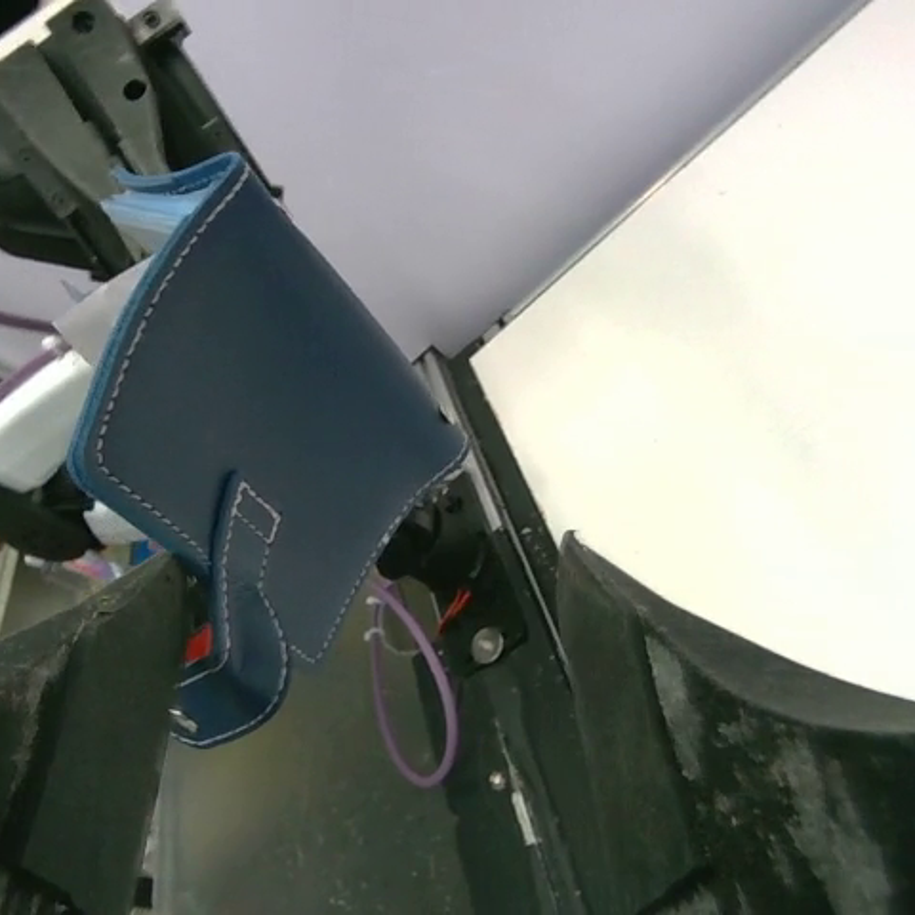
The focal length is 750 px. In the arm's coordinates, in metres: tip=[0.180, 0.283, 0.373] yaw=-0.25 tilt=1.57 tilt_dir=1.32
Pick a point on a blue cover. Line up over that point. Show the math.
Blue cover: pixel (262, 433)
Spot straight below the gripper: (889, 859)
Offset right in the image ~ -0.012 m
Offset up in the image ~ 0.026 m
Image right, in the arm's axes = (cos(yaw), sin(yaw)) = (cos(-0.25), sin(-0.25)) = (0.969, -0.247)
Image up, in the arm's axes = (-sin(yaw), cos(yaw)) = (0.247, 0.969)
Move = offset right * image right + offset up * image up = -0.012 * (0.969, -0.247) + 0.026 * (0.247, 0.969) = (-0.005, 0.028) m
Target = tip + move = (0.180, 0.283) + (-0.005, 0.028) = (0.175, 0.311) m
Distance to move = sqrt((-0.005)**2 + 0.028**2) = 0.028 m
Lined up before moving (within 0.02 m)? 0.028 >= 0.02, so no
